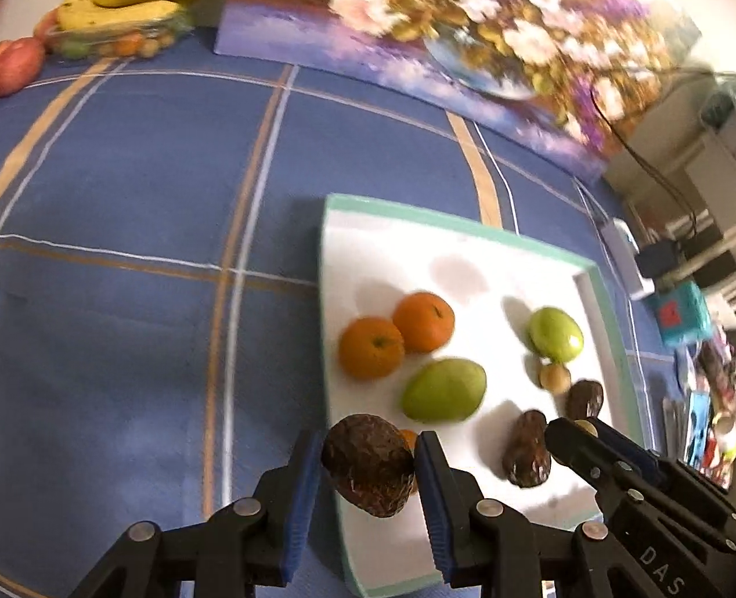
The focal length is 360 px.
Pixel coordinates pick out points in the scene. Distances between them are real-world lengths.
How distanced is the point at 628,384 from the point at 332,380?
28.5 centimetres

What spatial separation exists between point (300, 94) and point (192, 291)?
23.8 centimetres

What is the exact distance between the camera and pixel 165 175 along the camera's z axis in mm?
216

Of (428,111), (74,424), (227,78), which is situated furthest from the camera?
(428,111)

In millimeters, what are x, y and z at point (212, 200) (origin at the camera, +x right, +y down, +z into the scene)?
(-104, -70, 220)

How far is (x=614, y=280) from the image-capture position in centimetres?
38.5

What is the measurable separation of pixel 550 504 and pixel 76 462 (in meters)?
0.31

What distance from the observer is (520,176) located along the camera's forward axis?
39.0cm

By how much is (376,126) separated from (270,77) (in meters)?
0.13

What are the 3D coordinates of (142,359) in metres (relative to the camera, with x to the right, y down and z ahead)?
(-0.120, 0.028, 0.160)

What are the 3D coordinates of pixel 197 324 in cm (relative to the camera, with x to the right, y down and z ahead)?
(-9.4, 1.2, 18.1)

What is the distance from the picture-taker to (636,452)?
121mm

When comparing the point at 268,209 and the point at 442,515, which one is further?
the point at 268,209

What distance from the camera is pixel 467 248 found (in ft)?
0.93

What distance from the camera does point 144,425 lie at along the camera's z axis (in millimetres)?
146

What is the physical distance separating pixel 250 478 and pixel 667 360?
1.809 feet

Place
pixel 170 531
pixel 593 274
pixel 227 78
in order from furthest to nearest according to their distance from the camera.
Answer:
pixel 593 274 > pixel 227 78 > pixel 170 531

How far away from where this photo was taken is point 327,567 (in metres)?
0.14

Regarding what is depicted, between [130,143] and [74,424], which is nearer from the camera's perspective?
[74,424]

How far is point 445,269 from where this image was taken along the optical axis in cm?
26.5

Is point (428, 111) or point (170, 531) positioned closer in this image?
point (170, 531)

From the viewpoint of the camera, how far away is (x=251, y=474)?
15.6 cm

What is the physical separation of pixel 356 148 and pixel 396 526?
0.944 feet
